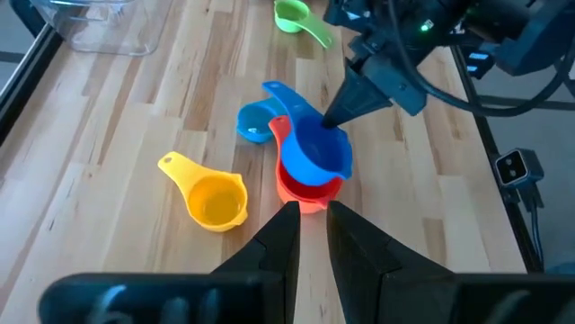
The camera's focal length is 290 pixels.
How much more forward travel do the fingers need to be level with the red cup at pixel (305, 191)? About 0.226 meters, forward only.
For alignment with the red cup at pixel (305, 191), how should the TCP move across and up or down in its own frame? You'd move 0.009 meters right and 0.096 meters down.
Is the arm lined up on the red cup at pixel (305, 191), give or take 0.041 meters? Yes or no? no
